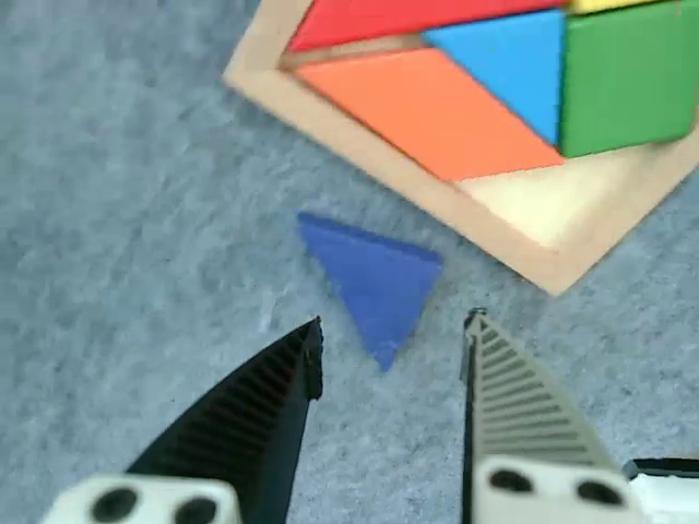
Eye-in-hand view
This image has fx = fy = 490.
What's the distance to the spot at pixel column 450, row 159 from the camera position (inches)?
5.2in.

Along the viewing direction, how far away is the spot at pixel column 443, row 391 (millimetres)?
187mm.

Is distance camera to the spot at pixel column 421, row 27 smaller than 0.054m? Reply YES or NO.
NO.

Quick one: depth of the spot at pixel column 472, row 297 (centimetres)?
16.6cm.

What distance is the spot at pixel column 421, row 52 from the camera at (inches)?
4.6in.

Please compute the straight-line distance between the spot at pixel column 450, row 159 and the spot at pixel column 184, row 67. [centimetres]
7.2cm.

